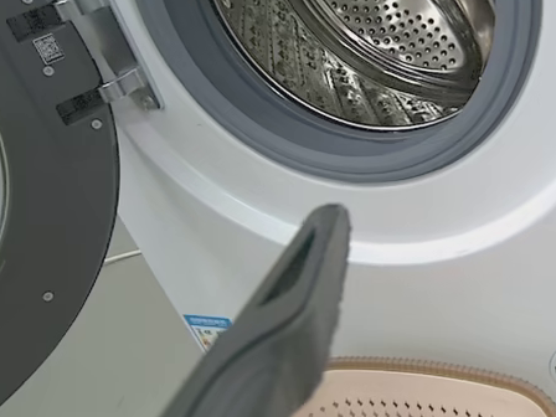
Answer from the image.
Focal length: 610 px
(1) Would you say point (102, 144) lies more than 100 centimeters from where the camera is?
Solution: no
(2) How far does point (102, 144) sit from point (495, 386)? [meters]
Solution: I get 0.406 meters.
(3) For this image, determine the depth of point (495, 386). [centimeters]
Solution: 52.4 centimeters, roughly.
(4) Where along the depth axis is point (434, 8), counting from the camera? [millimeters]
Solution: Point (434, 8) sits about 808 millimeters away.
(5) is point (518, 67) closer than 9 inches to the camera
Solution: no
